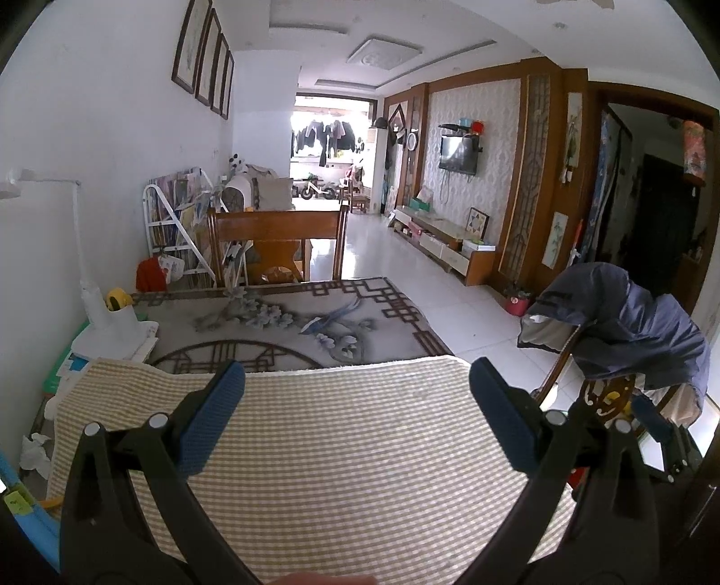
Prompt: Say the depth of the point at <588, 314>. Measure in centimetres. Return JSON.
Response: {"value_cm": 53}

Prompt: For the point at <289, 502> and the point at <429, 285>, which is farther from the camera? Return JSON.
Response: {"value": "point at <429, 285>"}

Prompt: Estimate the distance that separates the point at <429, 285> and the point at <588, 314>. Measure in centimetres. Return JSON.
Response: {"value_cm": 203}

Prompt: Is the point at <190, 126> set back farther from the camera than the point at <565, 124>? Return JSON.
Response: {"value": false}

Prompt: Find the depth of the point at <560, 182>. Measure in centimetres. Return JSON.
Response: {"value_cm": 175}

